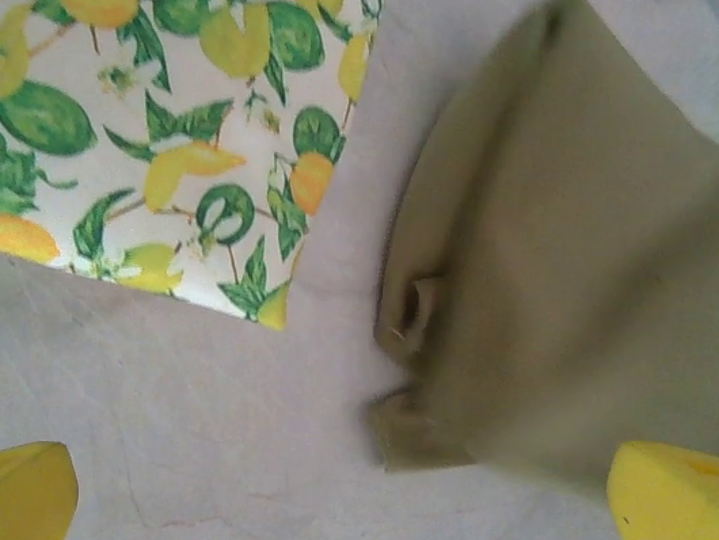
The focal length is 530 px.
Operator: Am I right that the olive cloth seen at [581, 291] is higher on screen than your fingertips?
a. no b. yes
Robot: b
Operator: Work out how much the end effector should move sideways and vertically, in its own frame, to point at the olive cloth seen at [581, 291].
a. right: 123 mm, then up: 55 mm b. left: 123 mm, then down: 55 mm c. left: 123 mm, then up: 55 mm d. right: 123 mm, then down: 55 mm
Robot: d
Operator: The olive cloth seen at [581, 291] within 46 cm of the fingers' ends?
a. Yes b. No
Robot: a
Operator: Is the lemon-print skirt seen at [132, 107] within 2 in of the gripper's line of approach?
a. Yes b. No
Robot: b
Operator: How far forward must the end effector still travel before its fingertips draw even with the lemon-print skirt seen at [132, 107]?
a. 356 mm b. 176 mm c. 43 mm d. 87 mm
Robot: d
